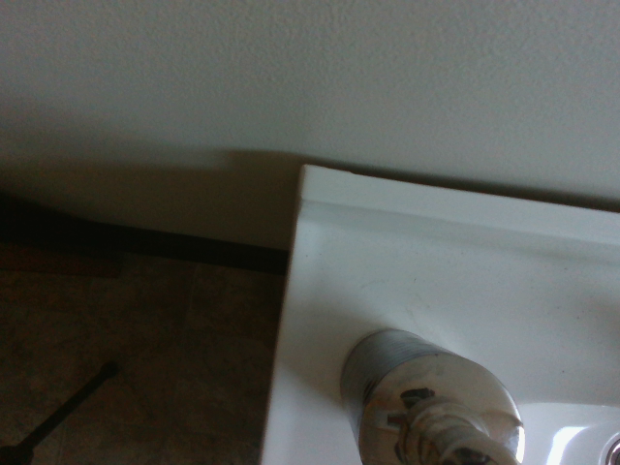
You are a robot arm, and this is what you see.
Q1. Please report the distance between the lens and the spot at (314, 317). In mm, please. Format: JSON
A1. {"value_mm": 385}

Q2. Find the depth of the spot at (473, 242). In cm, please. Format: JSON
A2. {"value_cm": 38.8}

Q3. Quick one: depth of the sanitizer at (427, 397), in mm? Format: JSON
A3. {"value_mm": 235}

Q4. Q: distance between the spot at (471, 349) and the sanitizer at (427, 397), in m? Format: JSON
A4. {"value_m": 0.167}

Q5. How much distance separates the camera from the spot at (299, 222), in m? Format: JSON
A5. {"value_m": 0.387}

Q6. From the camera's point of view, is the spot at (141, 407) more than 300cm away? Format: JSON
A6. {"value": false}

